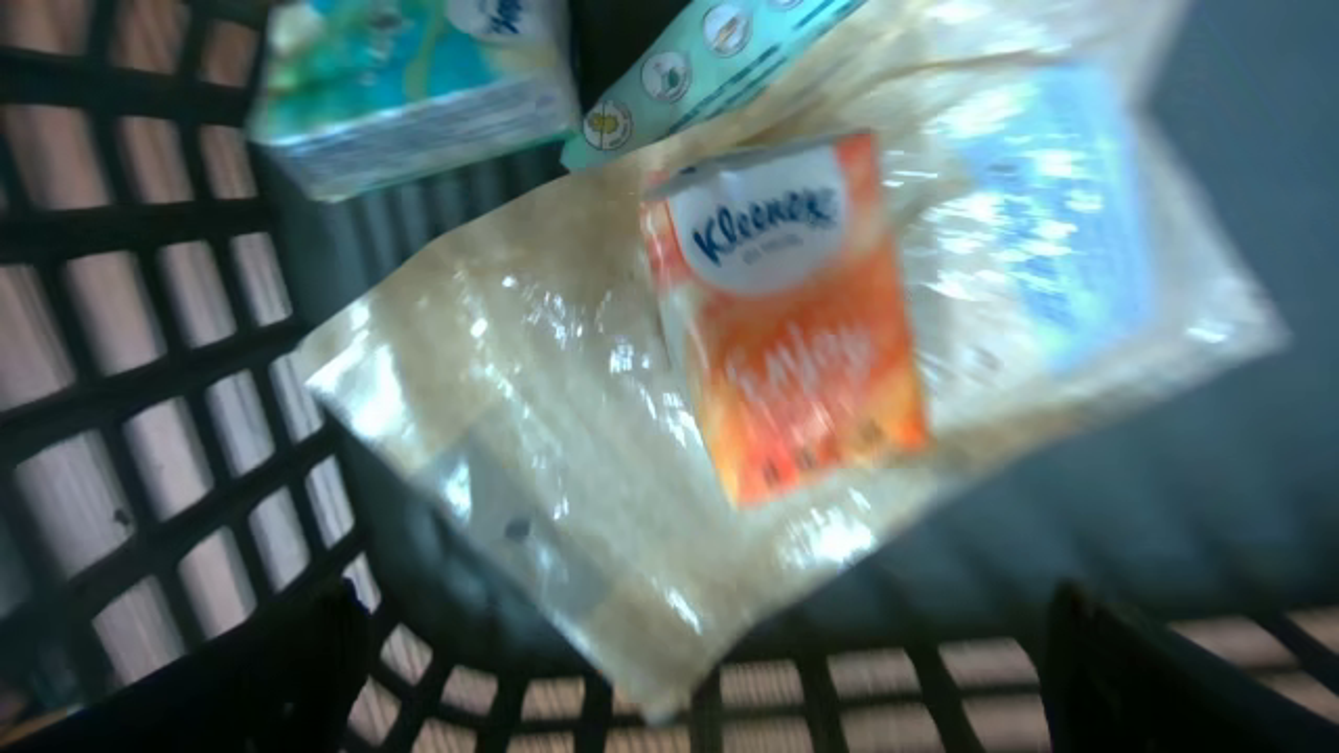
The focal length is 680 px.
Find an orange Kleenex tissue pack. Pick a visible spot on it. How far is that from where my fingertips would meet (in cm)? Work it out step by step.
Where the fingertips would meet: at (665, 619), depth ≈ 9.5 cm
Orange Kleenex tissue pack: at (764, 222), depth ≈ 14.3 cm
Ahead = object depth - fingertip depth = 14.3 - 9.5 = 4.8 cm
Right of the fingertips ≈ 2.0 cm
Down from the fingertips ≈ -6.7 cm
Distance = sqrt(ahead^2 + right^2 + down^2) = sqrt(4.8^2 + 2.0^2 + (-6.7)^2) = 8.5 cm
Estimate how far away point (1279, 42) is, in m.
0.19
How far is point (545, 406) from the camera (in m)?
0.18
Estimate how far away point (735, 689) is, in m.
0.22
